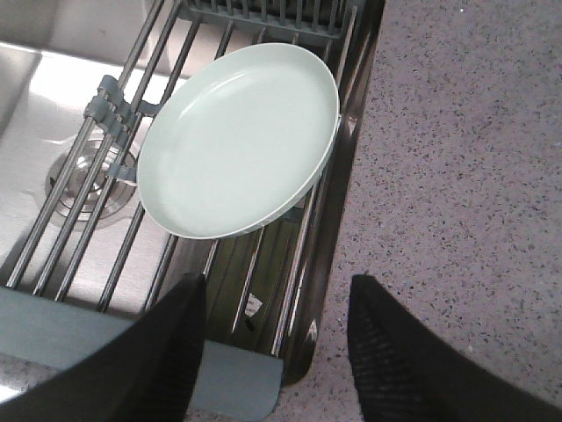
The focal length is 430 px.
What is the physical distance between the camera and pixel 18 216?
522 mm

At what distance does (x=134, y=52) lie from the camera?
16.18 inches

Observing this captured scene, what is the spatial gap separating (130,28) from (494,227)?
45.7 cm

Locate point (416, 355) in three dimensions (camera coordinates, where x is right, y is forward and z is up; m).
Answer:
(0.024, 0.078, -0.028)

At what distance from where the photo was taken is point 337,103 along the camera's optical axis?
1.024 feet

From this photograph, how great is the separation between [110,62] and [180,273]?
36.9 cm

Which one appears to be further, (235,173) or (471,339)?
(235,173)

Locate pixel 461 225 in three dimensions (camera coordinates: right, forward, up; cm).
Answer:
(12.0, 29.0, -1.8)

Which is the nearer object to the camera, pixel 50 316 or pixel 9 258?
pixel 50 316

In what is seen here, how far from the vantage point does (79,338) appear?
0.25 meters

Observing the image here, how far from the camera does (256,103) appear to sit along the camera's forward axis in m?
0.39

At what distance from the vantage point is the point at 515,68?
346 mm

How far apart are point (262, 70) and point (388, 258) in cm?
20.7

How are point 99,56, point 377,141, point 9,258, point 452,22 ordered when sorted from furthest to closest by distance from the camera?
point 99,56
point 9,258
point 452,22
point 377,141

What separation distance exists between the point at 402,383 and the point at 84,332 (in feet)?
0.73

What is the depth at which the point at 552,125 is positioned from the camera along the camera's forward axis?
32.4cm

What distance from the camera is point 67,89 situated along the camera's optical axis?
0.59 m
